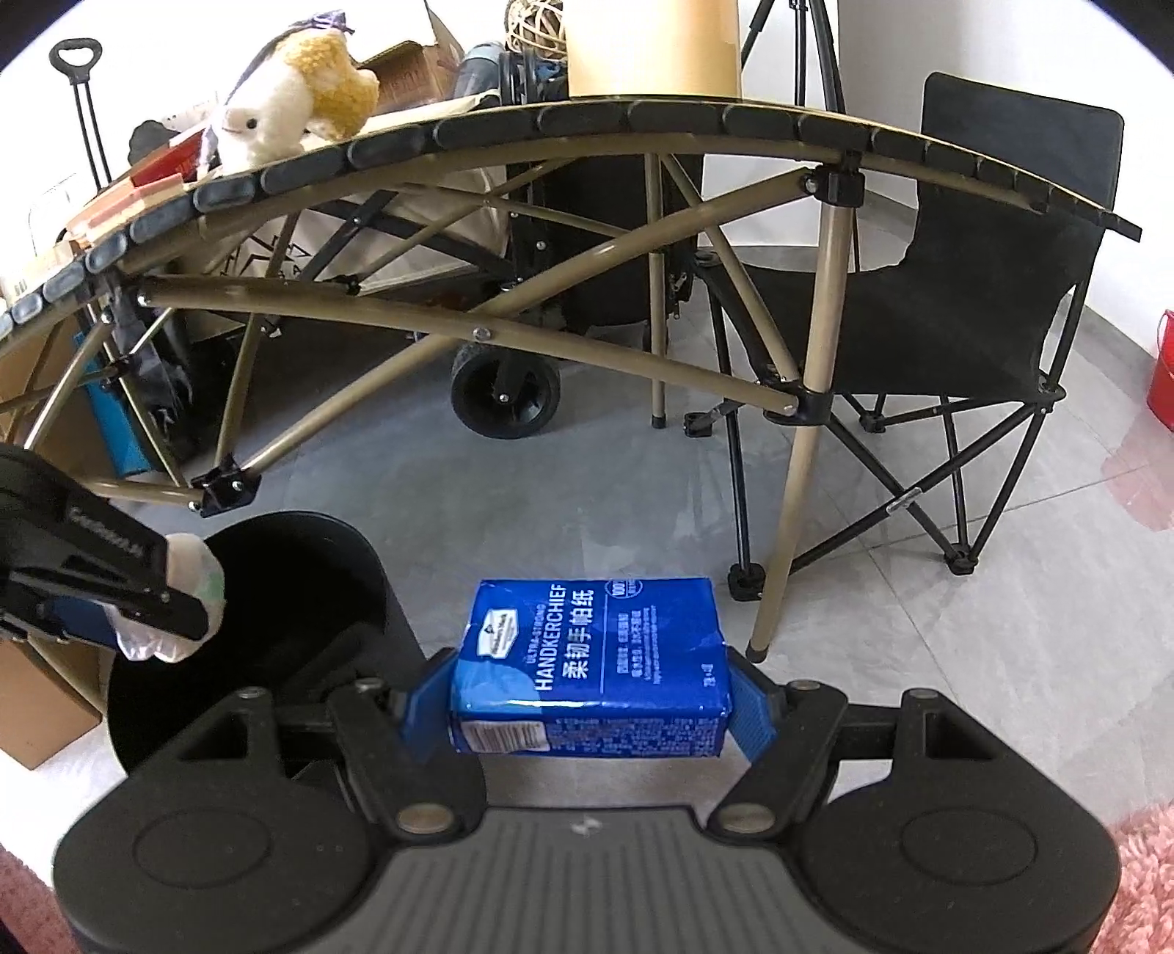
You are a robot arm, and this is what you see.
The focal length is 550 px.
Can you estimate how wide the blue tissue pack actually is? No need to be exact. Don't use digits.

Sixty-six millimetres

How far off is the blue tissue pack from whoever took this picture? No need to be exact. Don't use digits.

One hundred twenty-seven millimetres

